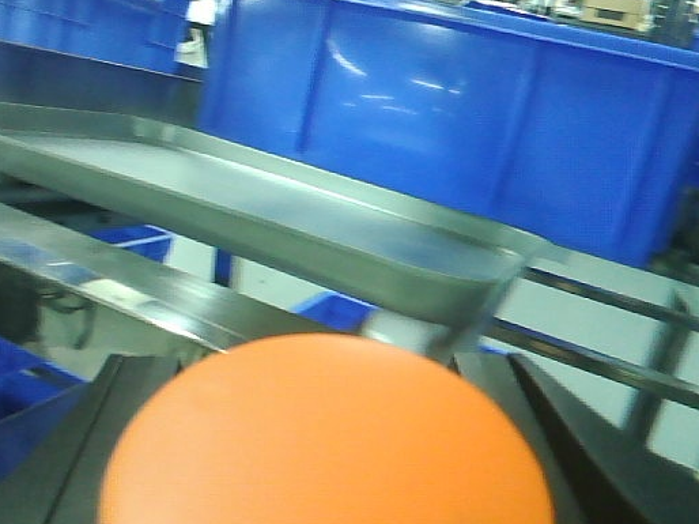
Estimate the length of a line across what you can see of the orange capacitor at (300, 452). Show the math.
Real size ≈ 4.9 cm
Edges: (113, 452), (532, 452)
Size in pixels = 532 - 113 = 419 px
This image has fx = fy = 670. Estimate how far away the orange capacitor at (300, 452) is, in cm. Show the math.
Distance from the camera = focal length × real size / size in pixels = 670 × 4.9 / 419 = 7.8 cm
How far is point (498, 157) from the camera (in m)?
0.579
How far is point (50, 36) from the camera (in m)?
0.812
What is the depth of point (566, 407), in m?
0.101
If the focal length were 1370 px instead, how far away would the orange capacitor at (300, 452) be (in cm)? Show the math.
Distance from the camera = focal length × real size / size in pixels = 1370 × 4.9 / 419 = 16.0 cm
